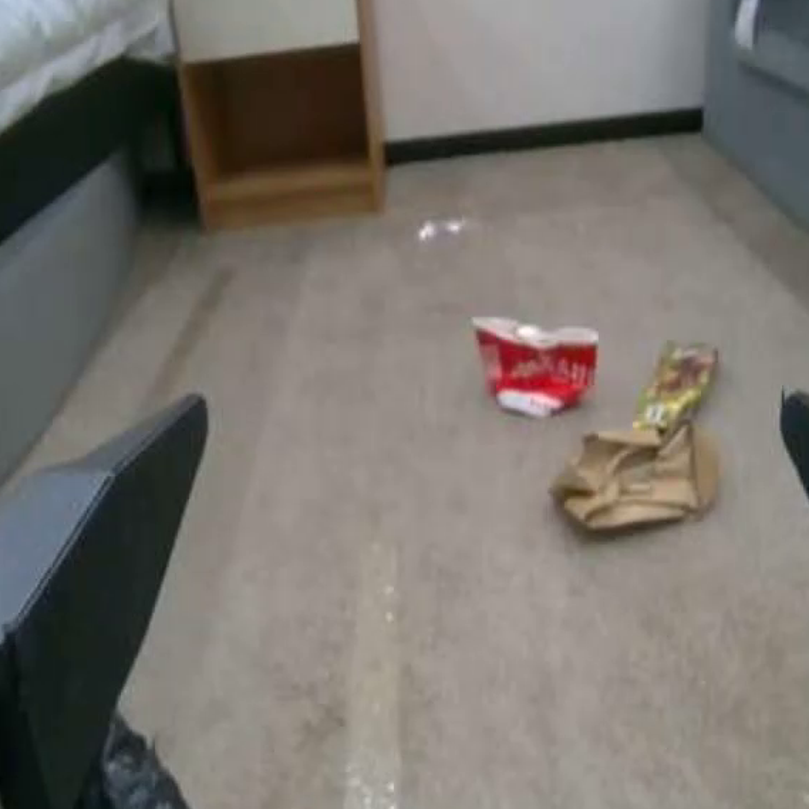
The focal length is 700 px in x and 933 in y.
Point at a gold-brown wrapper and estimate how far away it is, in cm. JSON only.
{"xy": [686, 370], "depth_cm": 90.0}
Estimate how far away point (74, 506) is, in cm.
9.0
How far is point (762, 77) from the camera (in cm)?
134.4
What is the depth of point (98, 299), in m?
1.19
